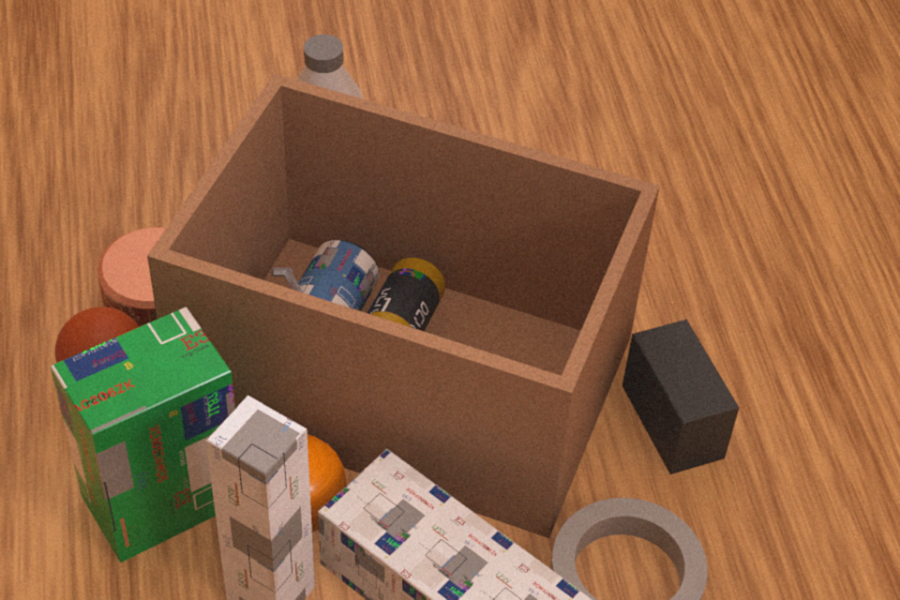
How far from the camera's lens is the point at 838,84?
4.846 ft

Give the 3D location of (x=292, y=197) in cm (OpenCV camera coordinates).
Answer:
(-12.6, -8.2, 128.3)

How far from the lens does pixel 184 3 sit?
1.52 m

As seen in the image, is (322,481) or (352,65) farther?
(352,65)

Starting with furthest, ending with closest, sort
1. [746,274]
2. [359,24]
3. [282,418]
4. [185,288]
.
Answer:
[359,24], [746,274], [185,288], [282,418]

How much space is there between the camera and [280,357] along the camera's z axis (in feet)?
3.64

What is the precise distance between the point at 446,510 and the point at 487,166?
25.9 centimetres

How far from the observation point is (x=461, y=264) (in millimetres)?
1266

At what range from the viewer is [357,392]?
3.623 feet

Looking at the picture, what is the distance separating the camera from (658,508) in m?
1.14

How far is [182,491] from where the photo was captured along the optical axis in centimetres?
110.3

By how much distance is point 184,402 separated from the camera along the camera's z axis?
3.400 ft

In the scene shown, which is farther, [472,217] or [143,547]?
[472,217]

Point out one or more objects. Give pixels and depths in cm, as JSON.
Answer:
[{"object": "box", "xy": [679, 397], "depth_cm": 115.3}]

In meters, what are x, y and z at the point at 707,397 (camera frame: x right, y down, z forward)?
(0.184, 0.070, 1.153)

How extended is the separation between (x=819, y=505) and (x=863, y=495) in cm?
3.5

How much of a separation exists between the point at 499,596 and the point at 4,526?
14.21 inches

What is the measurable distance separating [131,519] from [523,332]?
0.35 meters
